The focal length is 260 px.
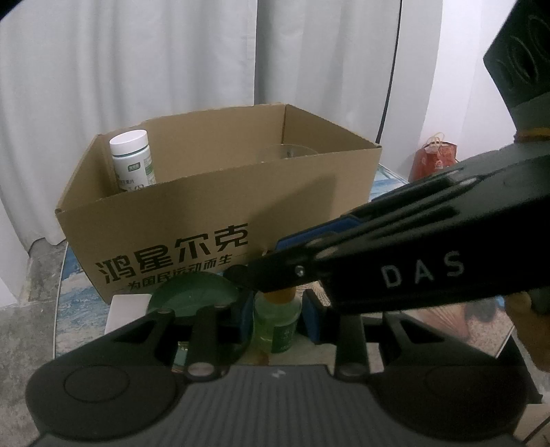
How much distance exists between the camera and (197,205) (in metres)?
0.191

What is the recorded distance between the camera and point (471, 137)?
1222mm

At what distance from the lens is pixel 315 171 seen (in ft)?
0.732

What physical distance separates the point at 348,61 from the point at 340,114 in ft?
0.981

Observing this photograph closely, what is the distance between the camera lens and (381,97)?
1217mm

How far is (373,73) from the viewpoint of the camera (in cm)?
110.3

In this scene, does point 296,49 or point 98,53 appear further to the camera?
point 296,49

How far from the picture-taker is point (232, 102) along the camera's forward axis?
920mm

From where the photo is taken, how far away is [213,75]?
2.746 ft

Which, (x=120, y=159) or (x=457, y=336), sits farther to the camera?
(x=120, y=159)

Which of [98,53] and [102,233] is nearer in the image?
[102,233]

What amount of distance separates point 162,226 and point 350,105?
1311 mm

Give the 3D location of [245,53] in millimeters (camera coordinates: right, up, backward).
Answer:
(-115, 696, -797)

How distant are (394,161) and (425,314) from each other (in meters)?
1.373

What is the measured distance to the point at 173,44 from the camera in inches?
28.13

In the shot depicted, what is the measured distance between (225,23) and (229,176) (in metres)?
0.916

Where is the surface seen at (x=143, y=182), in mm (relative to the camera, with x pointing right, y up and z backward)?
(-170, 67, -294)

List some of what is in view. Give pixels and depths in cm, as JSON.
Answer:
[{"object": "cardboard box", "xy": [193, 220], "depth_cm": 19.7}]
